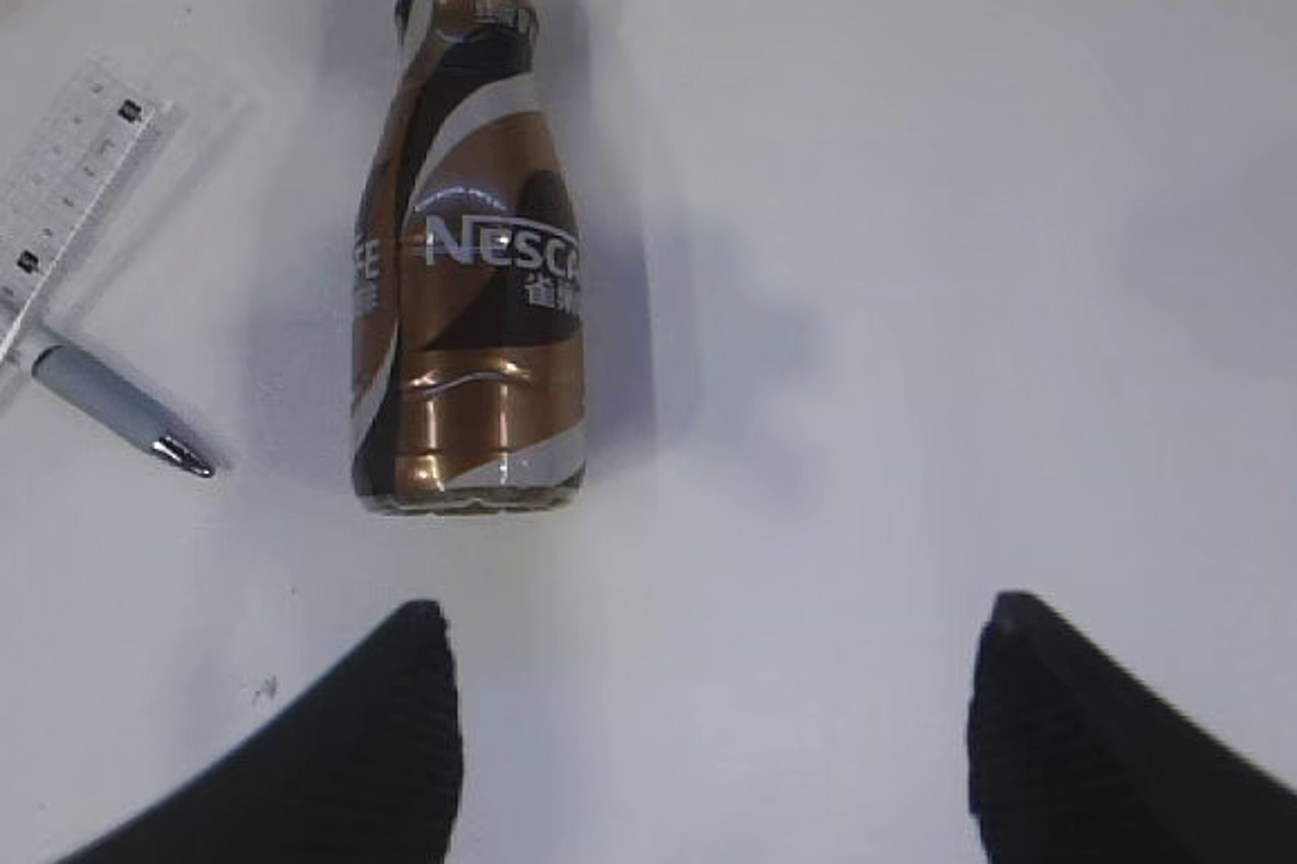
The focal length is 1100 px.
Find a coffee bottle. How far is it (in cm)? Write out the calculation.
Position in the image: (467, 250)
Edges: (362, 207), (571, 207)
Apparent size = 571 - 362 = 209 px
Physical size ≈ 5.1 cm
Depth = focal length * physical size / apparent size = 1100 * 5.1 / 209 = 26.8 cm
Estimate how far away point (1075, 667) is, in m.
0.098
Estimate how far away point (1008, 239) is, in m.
0.325
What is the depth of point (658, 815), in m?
0.308
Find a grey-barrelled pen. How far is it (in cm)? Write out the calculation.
Position in the image: (63, 366)
Edges: (20, 339), (214, 468)
Apparent size = sqrt((214 - 20)^2 + (468 - 339)^2) = 233 px
Physical size ≈ 6.3 cm
Depth = focal length * physical size / apparent size = 1100 * 6.3 / 233 = 29.7 cm
